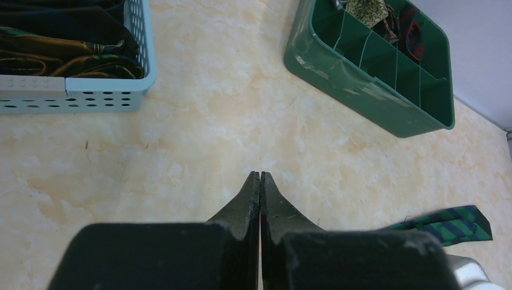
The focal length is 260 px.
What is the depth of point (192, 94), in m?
0.33
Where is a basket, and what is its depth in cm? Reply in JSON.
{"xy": [340, 57], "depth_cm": 34.5}
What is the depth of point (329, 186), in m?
0.38
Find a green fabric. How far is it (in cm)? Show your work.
Position in the image: (368, 13)
Opposite edges: (350, 13), (387, 13)
Size in pixels = 387 - 350 = 37 px
True size ≈ 6.0 cm
Depth = focal length × true size / size in pixels = 260 × 6.0 / 37 = 42.2 cm
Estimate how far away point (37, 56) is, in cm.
21.8
